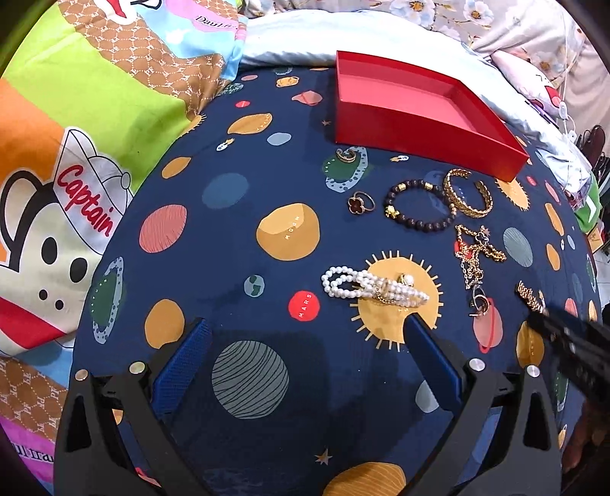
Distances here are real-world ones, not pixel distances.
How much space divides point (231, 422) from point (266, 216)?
0.479 feet

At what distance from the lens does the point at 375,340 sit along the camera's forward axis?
0.133 m

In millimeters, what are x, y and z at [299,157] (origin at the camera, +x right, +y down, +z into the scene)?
(-5, -84, 210)

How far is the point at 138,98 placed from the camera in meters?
0.176

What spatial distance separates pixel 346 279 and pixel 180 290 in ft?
0.373

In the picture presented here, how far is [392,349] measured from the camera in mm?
130

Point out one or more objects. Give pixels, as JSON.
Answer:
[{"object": "pearl bracelet", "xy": [366, 286]}]

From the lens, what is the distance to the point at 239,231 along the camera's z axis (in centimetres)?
16.9

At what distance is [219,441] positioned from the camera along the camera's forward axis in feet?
0.323

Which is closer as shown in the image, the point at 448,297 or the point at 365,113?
the point at 448,297

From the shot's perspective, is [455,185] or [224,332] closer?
[224,332]

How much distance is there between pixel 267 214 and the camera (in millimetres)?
177

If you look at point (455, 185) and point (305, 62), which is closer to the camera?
point (455, 185)

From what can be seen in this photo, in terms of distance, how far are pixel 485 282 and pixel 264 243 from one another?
0.183 meters

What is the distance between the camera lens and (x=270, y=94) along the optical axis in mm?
289

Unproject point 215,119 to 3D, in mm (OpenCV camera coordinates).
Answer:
(-116, -166, 256)

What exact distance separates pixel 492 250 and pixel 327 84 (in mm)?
323

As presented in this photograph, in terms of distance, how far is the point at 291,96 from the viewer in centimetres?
27.9
